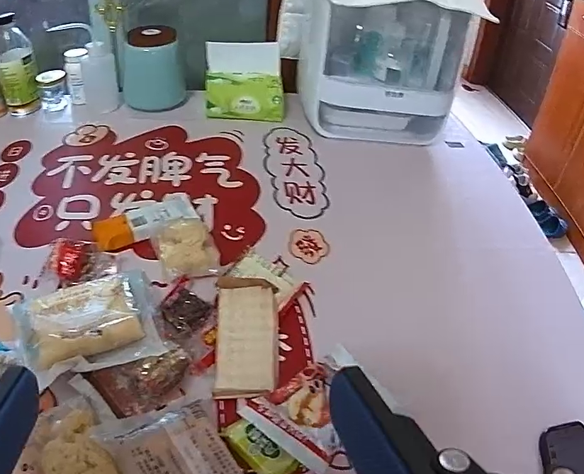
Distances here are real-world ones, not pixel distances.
Question: Compute the norm of the vector from the spot at column 276, row 162 to the spot at column 423, row 69. Answer in a sentence.
Answer: The distance separating the spot at column 276, row 162 and the spot at column 423, row 69 is roughly 28.5 cm.

Question: Compute the norm of the vector from the spot at column 259, row 179 to the spot at column 71, row 377. Answer in a sentence.
Answer: The distance separating the spot at column 259, row 179 and the spot at column 71, row 377 is roughly 36.6 cm.

Question: Compute the norm of the vector from the spot at column 441, row 418 to the spot at column 48, row 396. Answer in a sentence.
Answer: The distance separating the spot at column 441, row 418 and the spot at column 48, row 396 is roughly 37.9 cm.

Question: depth from camera for the spot at column 71, row 377
Answer in a sentence.
Answer: The camera is separated from the spot at column 71, row 377 by 35.0 cm.

Question: Checking: how far is the spot at column 52, row 470 from my camera right now? Answer in a sentence.
Answer: In this image, the depth of the spot at column 52, row 470 is roughly 26.3 cm.

